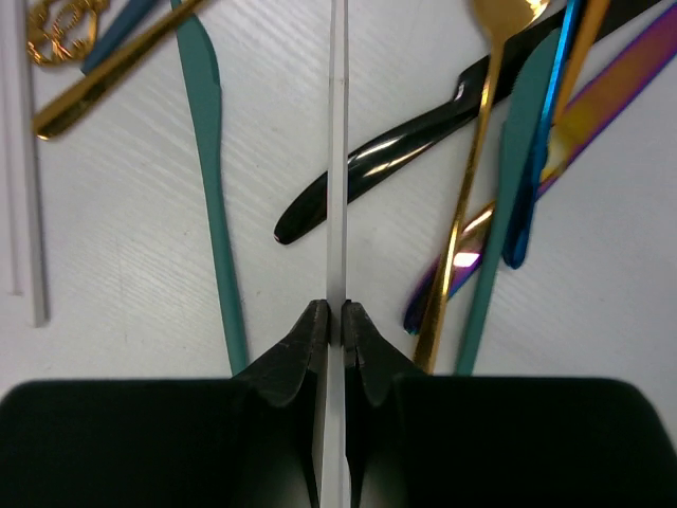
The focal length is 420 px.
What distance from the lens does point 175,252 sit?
7.21 inches

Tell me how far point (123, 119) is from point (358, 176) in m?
0.10

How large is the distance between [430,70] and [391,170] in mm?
44

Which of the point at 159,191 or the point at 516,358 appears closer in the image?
the point at 159,191

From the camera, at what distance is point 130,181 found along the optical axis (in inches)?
6.93

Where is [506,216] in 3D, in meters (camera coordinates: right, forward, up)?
(0.074, 0.178, 0.015)

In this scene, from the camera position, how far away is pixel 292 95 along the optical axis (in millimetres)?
171

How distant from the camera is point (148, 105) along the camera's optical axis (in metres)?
0.17

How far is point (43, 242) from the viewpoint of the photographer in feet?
0.59

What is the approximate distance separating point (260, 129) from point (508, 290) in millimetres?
132

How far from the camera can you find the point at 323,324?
0.12 metres

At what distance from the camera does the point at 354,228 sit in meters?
0.18

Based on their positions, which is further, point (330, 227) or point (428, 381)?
point (330, 227)

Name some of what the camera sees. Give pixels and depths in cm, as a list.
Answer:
- gold spoon [471, 159]: 17.7 cm
- blue utensil [540, 139]: 17.2 cm
- black utensil [397, 143]: 17.3 cm
- teal knife [208, 159]: 17.4 cm

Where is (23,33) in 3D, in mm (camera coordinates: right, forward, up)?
(-122, 162, 86)

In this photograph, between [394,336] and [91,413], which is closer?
[91,413]

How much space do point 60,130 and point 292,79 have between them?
98mm

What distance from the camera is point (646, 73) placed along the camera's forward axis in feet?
0.57
